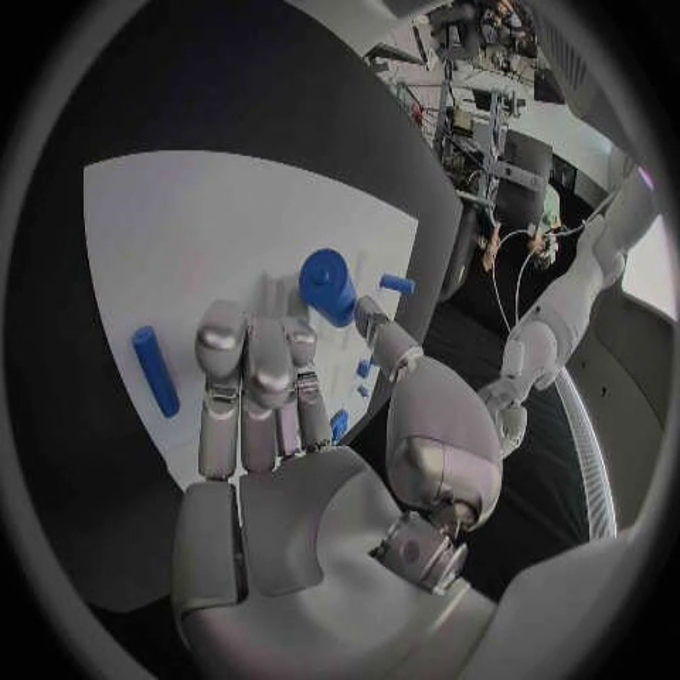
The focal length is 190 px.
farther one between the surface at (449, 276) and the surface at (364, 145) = the surface at (449, 276)
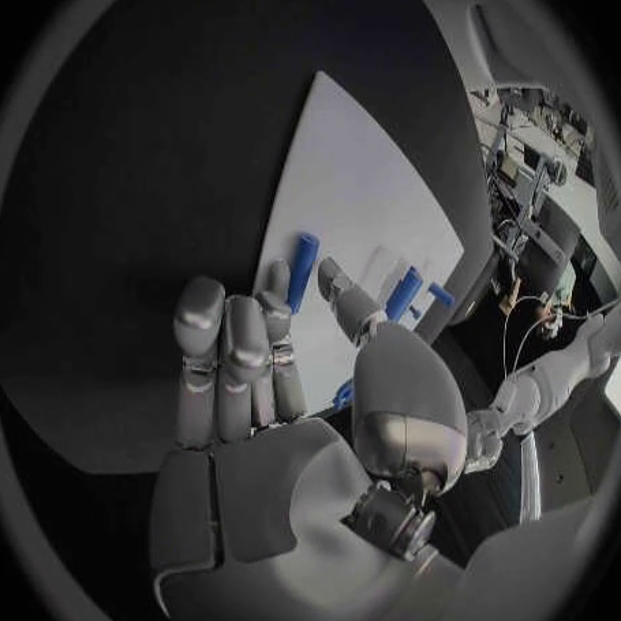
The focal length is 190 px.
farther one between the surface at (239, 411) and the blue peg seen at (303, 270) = the blue peg seen at (303, 270)
